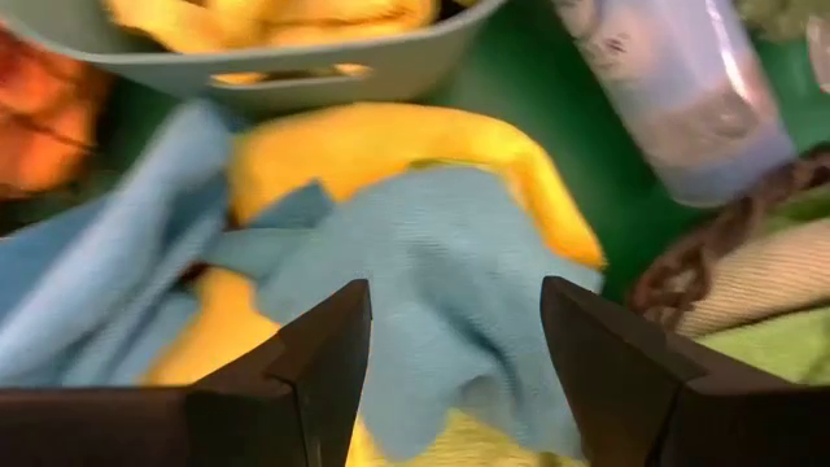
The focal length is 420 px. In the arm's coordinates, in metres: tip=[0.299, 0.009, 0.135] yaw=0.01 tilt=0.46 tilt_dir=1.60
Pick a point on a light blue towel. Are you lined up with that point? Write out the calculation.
Light blue towel: pixel (428, 261)
Spot straight below the gripper: (444, 297)
Error right in the picture ~ -0.006 m
Error up in the picture ~ 0.013 m
Picture right, in the arm's axes = (cos(yaw), sin(yaw)) = (cos(0.01), sin(0.01)) = (1.000, 0.010)
Picture up, in the arm's axes = (-sin(yaw), cos(yaw)) = (-0.010, 1.000)
Move = error right * picture right + error up * picture up = -0.006 * (1.000, 0.010) + 0.013 * (-0.010, 1.000) = (-0.006, 0.013) m
New position = tip + move = (0.299, 0.009) + (-0.006, 0.013) = (0.293, 0.022) m
Length of the move = sqrt((-0.006)**2 + 0.013**2) = 0.014 m
Lined up (within 0.02 m)? 0.014 < 0.02, so yes
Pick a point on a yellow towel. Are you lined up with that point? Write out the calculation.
Yellow towel: pixel (391, 149)
Spot straight below the gripper: (444, 297)
Error right in the picture ~ -0.023 m
Error up in the picture ~ 0.071 m
Picture right, in the arm's axes = (cos(yaw), sin(yaw)) = (cos(0.01), sin(0.01)) = (1.000, 0.010)
Picture up, in the arm's axes = (-sin(yaw), cos(yaw)) = (-0.010, 1.000)
Move = error right * picture right + error up * picture up = -0.023 * (1.000, 0.010) + 0.071 * (-0.010, 1.000) = (-0.024, 0.071) m
New position = tip + move = (0.299, 0.009) + (-0.024, 0.071) = (0.275, 0.080) m
Length of the move = sqrt((-0.024)**2 + 0.071**2) = 0.075 m
Lined up (within 0.02 m)? 0.075 >= 0.02, so no
